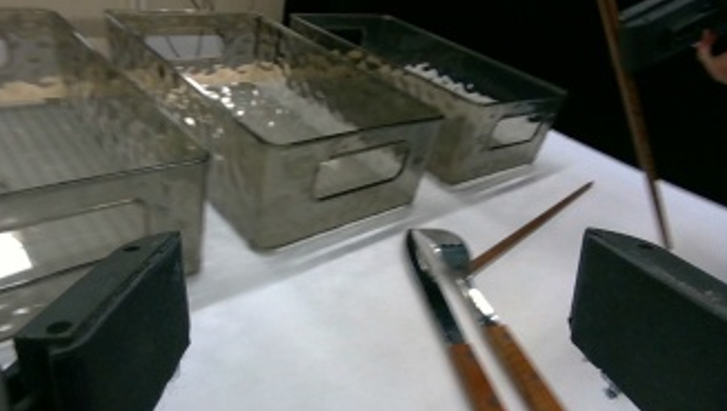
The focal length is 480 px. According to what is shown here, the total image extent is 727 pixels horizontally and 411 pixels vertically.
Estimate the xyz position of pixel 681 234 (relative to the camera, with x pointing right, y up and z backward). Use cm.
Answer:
(28.8, -2.7, -44.7)

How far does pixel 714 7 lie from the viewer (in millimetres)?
242

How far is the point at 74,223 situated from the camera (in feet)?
0.69

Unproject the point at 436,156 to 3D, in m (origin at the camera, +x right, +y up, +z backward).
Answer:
(0.063, 0.042, -0.425)

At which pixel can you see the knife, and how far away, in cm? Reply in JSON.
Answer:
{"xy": [441, 303], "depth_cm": 29.0}

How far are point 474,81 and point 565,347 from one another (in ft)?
1.12

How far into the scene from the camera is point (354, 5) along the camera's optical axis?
146.3cm

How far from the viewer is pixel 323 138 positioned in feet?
0.91

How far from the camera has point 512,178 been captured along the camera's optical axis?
1.548 ft

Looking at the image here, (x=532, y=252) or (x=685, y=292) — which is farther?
(x=532, y=252)

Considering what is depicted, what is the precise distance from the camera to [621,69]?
0.832ft

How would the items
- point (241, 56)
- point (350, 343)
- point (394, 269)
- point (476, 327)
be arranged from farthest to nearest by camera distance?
point (241, 56) > point (394, 269) > point (476, 327) > point (350, 343)

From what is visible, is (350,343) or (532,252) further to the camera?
(532,252)

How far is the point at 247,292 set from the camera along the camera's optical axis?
269mm

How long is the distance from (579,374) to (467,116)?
8.17 inches

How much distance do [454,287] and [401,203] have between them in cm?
9.1

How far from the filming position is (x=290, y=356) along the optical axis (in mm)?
238

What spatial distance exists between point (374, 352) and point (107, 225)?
0.15 meters
